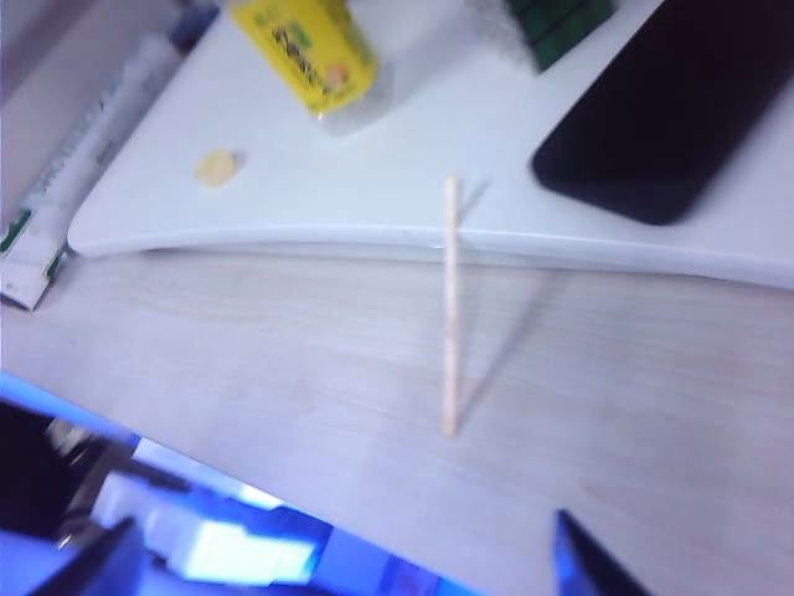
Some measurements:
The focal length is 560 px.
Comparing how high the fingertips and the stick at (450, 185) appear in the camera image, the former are lower.
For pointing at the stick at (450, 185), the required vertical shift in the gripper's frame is down.
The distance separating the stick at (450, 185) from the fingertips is 236 millimetres.
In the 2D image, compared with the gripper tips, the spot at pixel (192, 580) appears lower.
